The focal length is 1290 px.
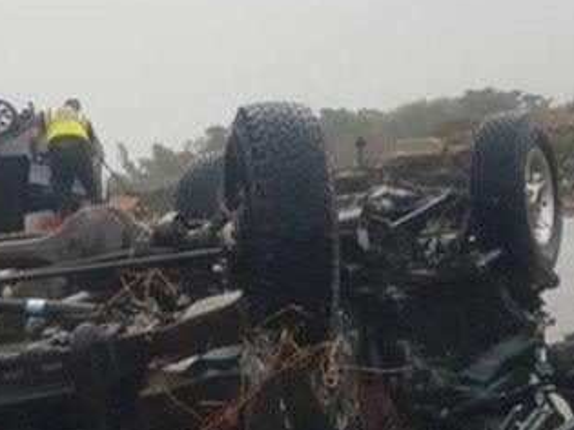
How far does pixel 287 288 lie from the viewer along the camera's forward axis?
3.97 m

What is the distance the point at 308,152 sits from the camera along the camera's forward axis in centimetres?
400

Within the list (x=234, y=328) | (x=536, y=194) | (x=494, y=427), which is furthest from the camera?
(x=536, y=194)

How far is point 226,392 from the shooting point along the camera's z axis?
140 inches

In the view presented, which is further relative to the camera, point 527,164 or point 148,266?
point 527,164

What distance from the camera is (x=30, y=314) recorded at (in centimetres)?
431

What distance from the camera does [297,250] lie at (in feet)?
13.0

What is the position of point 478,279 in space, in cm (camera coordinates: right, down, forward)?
(82, 28, 556)

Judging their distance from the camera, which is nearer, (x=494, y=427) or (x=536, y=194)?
(x=494, y=427)

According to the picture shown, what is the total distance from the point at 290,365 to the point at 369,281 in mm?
987

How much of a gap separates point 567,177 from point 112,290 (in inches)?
603

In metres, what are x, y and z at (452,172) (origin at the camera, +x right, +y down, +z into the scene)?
(2.09, -0.54, 16.38)

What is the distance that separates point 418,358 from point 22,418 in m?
1.98

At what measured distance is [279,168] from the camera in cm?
399

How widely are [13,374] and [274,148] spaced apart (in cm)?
110

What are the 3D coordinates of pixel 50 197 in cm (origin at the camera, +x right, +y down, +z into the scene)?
(-197, -14, 1071)

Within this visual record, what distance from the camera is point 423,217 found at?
5.37 meters

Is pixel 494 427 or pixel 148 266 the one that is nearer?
pixel 148 266

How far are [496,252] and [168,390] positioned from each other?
2593 millimetres

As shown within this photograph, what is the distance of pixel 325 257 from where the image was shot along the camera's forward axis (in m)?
4.00

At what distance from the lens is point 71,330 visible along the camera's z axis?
3807mm

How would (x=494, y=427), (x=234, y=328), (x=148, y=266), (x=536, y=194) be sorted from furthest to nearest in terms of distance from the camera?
(x=536, y=194) > (x=494, y=427) > (x=148, y=266) > (x=234, y=328)
